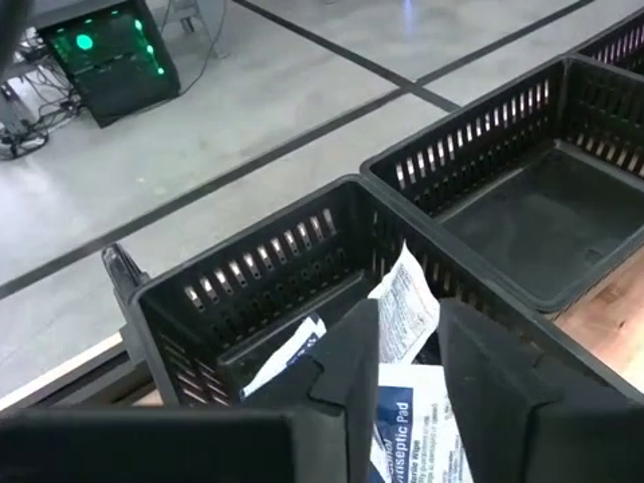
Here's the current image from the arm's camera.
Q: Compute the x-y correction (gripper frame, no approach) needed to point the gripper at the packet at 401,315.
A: right by 0.1 centimeters, then down by 2.3 centimeters
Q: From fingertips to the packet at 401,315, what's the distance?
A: ~4.9 centimeters
